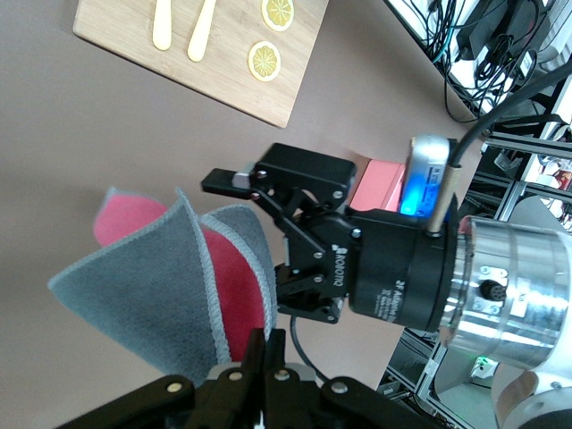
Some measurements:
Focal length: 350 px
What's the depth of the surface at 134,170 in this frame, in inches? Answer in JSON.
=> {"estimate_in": 19.9}
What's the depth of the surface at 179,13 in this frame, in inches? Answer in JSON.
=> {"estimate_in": 18.6}
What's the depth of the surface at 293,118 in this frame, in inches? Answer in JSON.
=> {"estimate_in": 26.1}
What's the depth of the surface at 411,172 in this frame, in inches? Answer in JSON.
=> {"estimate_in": 8.9}
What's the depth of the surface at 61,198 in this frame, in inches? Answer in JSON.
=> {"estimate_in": 18.0}
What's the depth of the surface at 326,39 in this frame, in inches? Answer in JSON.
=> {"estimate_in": 25.6}
